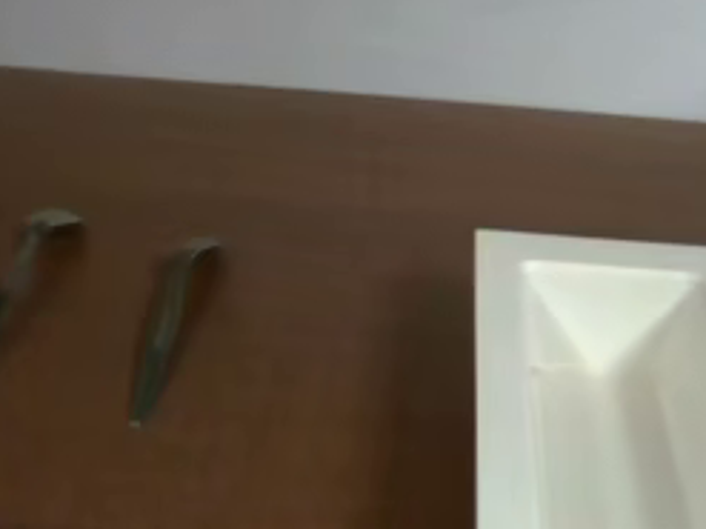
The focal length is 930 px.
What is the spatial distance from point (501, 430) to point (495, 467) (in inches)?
0.60

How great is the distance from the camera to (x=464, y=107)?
0.606 m

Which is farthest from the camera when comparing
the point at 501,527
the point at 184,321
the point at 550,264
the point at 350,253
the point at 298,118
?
the point at 298,118

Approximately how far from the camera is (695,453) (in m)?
0.315

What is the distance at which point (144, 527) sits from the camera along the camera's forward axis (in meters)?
0.310

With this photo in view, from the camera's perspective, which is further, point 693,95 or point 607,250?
point 693,95

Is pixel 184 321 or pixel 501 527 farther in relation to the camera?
pixel 184 321

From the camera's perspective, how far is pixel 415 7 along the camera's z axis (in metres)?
0.588

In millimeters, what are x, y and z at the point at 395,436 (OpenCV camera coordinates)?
(17, 64, 347)

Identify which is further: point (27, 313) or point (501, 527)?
point (27, 313)

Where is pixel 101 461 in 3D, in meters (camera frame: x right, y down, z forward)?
(-0.089, 0.070, 0.336)

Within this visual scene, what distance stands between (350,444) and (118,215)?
0.669ft

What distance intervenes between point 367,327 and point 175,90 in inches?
11.31

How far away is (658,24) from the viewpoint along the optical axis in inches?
22.49

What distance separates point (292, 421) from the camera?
35.4cm

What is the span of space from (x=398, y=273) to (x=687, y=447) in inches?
6.50

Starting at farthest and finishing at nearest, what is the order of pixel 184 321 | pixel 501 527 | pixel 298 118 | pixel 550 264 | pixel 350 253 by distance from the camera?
1. pixel 298 118
2. pixel 350 253
3. pixel 184 321
4. pixel 550 264
5. pixel 501 527

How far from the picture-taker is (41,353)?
15.27 inches

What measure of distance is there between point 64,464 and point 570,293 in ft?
0.638

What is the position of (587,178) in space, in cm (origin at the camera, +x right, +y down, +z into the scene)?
(13.5, -4.9, 52.6)

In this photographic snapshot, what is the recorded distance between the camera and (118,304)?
0.417m

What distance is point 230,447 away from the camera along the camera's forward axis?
0.342m

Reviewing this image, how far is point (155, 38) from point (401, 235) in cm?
25.7
